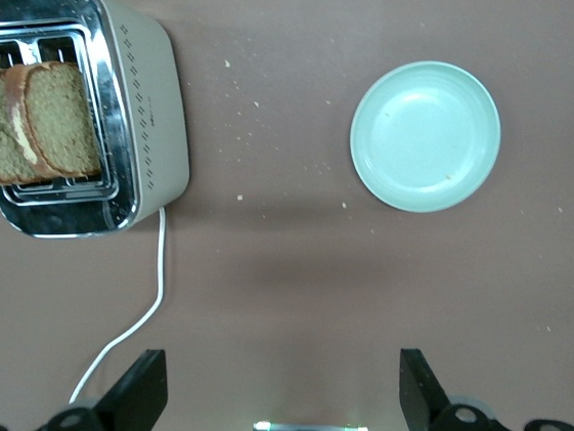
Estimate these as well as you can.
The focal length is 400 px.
Between the toaster and the slice, which sits closer to the robot's fingertips?
Options: the slice | the toaster
=> the slice
Would the blue plate at pixel (x=425, y=126) remain out of reach after the fingertips travel 300 millimetres straight toward it?
Options: No | Yes
=> Yes
